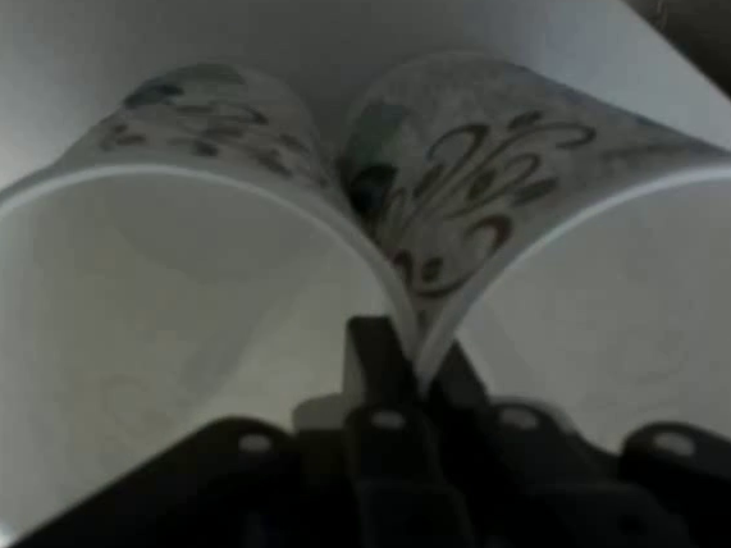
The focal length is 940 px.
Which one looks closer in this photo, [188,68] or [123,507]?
[123,507]

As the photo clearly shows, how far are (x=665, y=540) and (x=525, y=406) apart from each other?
3.7cm

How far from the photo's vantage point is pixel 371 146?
9.33 inches

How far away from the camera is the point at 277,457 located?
0.116 meters

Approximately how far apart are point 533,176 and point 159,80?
111 mm

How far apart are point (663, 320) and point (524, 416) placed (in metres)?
0.115

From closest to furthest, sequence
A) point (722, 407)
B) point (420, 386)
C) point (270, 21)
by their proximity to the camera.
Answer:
point (420, 386) < point (722, 407) < point (270, 21)

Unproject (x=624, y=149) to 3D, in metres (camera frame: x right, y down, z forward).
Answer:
(0.042, -0.021, 0.164)

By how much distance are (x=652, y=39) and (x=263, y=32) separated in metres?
0.101

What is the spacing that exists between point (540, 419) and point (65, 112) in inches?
6.52

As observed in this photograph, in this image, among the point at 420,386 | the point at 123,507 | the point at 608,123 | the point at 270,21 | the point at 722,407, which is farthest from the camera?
the point at 270,21

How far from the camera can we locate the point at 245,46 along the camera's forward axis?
0.243 metres

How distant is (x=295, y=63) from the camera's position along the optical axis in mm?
247

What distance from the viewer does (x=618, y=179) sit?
15.3cm

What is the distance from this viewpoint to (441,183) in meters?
0.187

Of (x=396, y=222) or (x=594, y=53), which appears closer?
(x=396, y=222)

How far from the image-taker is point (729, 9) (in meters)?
0.451

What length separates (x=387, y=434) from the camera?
12.5 centimetres

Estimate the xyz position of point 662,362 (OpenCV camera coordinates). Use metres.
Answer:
(0.068, 0.021, 0.232)

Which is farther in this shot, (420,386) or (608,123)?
(608,123)

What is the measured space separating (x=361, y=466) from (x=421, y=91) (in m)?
0.139

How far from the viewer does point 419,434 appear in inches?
4.96

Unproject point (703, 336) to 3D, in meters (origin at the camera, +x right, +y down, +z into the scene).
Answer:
(0.075, 0.014, 0.227)
